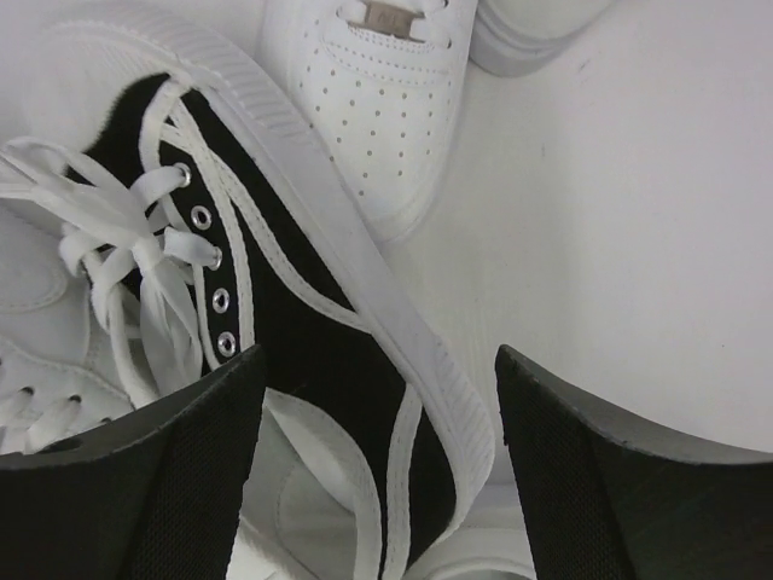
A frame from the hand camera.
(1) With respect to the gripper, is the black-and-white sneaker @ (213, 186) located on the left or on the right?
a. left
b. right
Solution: a
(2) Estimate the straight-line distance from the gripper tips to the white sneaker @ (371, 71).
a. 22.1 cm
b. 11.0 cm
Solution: b
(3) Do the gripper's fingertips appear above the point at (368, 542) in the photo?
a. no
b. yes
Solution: b
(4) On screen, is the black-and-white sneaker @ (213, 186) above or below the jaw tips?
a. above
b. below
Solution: a
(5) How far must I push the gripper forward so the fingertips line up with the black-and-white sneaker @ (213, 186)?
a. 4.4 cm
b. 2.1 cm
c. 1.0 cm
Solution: a
